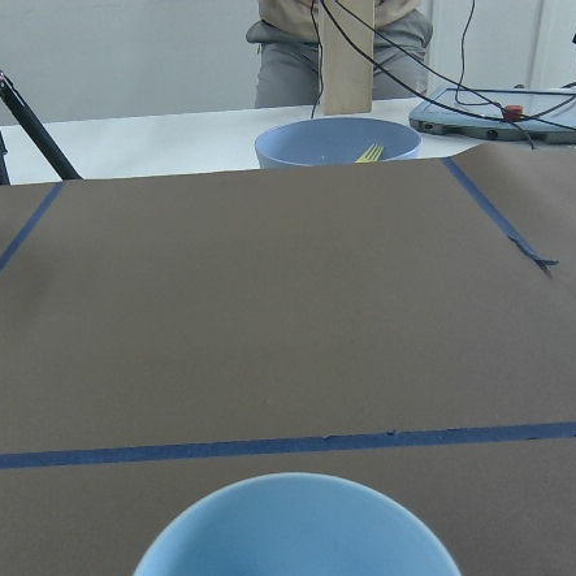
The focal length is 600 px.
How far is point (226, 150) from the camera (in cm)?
102.8
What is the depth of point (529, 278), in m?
0.412
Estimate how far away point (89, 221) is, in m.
0.542
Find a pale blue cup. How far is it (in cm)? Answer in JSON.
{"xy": [289, 546], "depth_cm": 17.4}
